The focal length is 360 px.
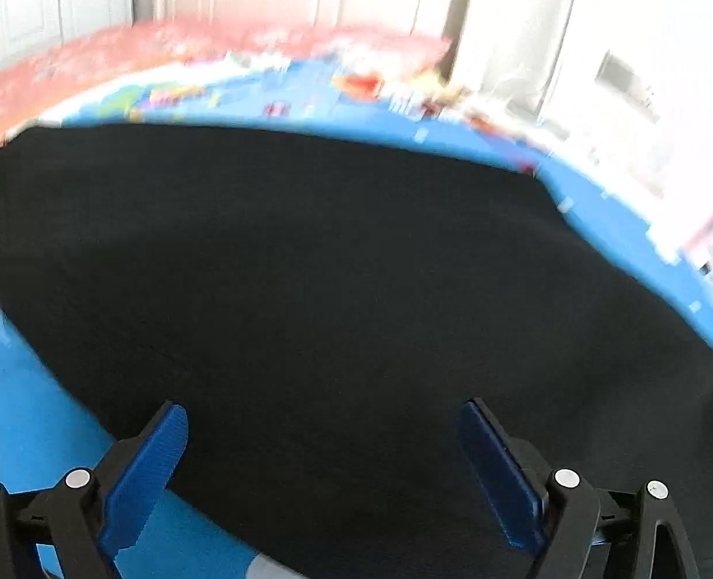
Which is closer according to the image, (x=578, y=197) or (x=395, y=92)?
(x=578, y=197)

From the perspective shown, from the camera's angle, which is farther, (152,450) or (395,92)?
(395,92)

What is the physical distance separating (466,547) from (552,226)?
0.217 meters

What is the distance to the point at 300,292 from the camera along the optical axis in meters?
0.177

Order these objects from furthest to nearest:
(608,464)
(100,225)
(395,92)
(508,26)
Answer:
(508,26), (395,92), (100,225), (608,464)

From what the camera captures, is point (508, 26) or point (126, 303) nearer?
point (126, 303)

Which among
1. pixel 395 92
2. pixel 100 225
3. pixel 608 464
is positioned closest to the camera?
pixel 608 464

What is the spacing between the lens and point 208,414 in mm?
132

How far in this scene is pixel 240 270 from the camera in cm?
18.1

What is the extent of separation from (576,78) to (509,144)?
19.55 inches

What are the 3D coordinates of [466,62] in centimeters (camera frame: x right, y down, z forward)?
(27.5, -54.8, 70.8)

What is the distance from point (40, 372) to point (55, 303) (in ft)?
0.136

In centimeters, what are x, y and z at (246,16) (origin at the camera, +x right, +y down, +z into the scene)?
(-36.2, -98.6, 95.7)

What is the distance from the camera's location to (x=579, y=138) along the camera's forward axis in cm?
66.8

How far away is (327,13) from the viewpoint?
82.3cm

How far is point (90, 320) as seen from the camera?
5.77 inches

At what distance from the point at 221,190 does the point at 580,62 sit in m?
0.860

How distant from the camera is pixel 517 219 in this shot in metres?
0.230

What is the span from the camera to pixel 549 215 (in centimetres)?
23.8

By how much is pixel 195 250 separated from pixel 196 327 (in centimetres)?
5.1

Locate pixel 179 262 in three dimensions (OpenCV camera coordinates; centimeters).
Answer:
(-9.6, -1.6, 17.8)

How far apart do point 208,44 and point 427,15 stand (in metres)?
0.555

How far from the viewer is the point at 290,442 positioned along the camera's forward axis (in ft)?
0.429
